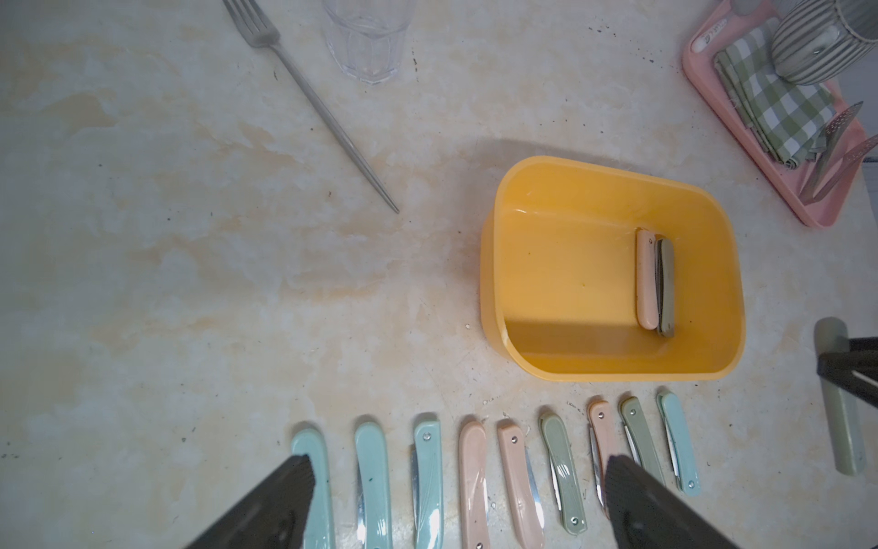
What's the lateral misalignment of the green knife at pixel (666, 290) relative to the jaws?
Answer: Right: 9.0 in.
How much further along its pointing direction must the tool tip go to reach the level of the storage box at pixel (559, 276)?
Answer: 8.2 in.
Estimate the left/right move needed to align the gripper with the storage box at pixel (559, 276).
Answer: Right: 4.5 in.
Teleop check — nudging the hand 4.2 in forward, would it still be short of the green knife at pixel (666, 290)?
Answer: Yes.
